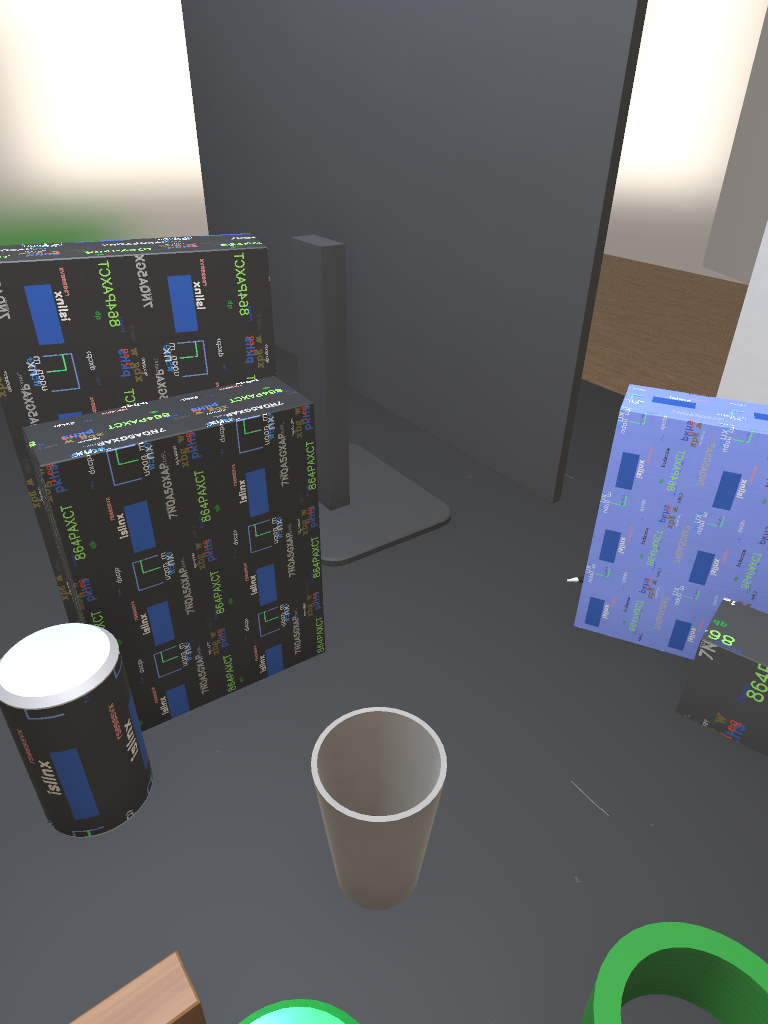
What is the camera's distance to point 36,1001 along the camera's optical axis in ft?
1.11

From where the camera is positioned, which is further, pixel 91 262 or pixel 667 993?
pixel 91 262

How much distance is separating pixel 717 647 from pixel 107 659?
393 mm

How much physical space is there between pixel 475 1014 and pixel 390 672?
0.24 metres

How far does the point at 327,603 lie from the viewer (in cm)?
60.5

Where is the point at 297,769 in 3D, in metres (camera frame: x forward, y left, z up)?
(0.455, 0.059, -0.176)

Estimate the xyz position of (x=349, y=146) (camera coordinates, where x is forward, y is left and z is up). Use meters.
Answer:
(0.547, 0.028, 0.300)

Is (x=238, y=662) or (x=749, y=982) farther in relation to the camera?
(x=238, y=662)

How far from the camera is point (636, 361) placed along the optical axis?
10.281 feet

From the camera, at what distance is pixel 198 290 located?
18.88 inches

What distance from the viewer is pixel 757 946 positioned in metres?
0.36

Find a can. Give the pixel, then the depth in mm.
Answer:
[76, 727], 362 mm

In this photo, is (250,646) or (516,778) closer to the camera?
(516,778)

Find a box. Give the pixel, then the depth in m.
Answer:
[191, 536], 0.429 m

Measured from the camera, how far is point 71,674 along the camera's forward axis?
0.36 m

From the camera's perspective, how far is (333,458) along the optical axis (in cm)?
69.1

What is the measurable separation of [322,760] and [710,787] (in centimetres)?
27.3

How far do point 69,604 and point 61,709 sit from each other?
9.41 inches

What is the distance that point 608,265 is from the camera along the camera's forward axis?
4950mm
